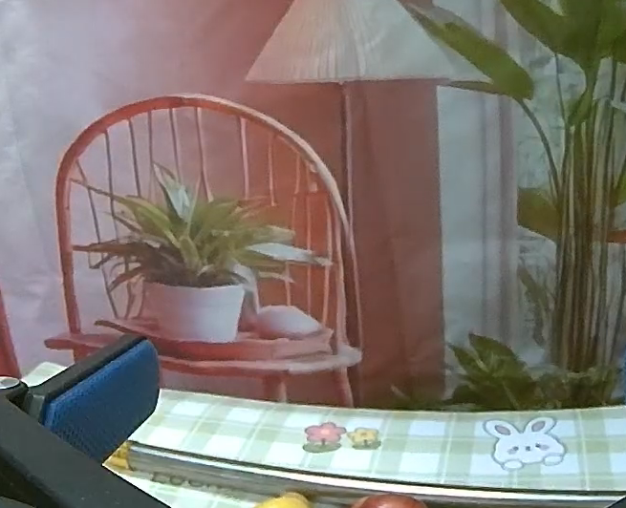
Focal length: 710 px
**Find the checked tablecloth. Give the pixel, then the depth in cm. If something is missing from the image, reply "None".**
[425, 445], 68.2 cm

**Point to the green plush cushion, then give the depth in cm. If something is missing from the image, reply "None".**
None

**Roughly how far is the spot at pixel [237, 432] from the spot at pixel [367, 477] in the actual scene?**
15.9 cm

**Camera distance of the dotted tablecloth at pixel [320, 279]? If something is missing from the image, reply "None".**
None

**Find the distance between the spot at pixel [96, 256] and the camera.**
96.1 cm

